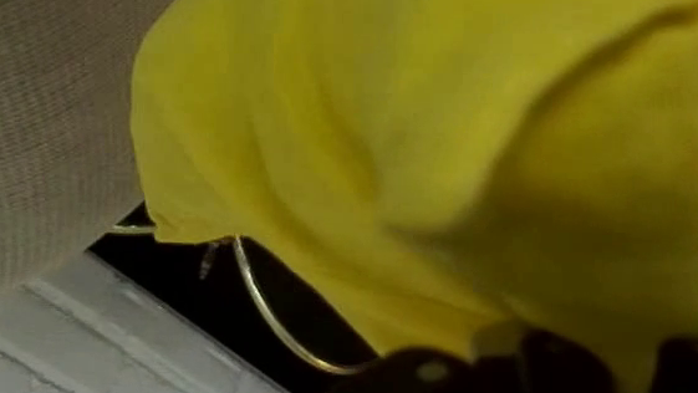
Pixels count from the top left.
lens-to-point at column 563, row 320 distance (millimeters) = 137
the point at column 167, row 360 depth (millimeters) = 1058
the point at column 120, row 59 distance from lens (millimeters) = 558
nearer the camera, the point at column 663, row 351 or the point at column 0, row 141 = point at column 663, row 351
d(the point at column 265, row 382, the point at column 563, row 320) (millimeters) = 1044
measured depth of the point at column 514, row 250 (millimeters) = 123
